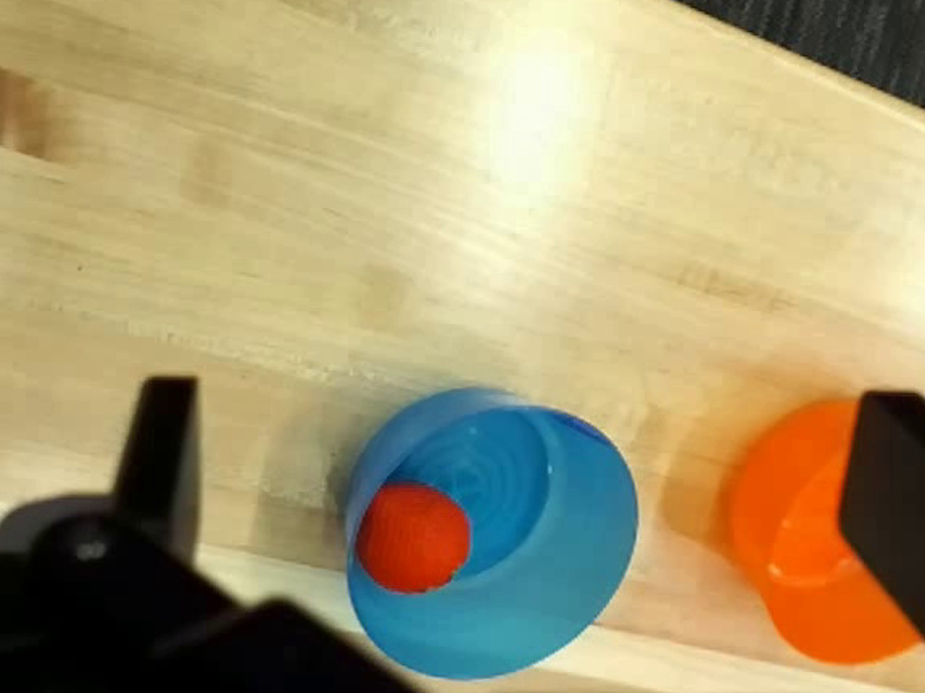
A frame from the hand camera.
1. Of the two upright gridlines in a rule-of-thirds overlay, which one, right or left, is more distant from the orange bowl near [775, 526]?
Left
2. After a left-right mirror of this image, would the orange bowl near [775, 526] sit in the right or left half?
Left
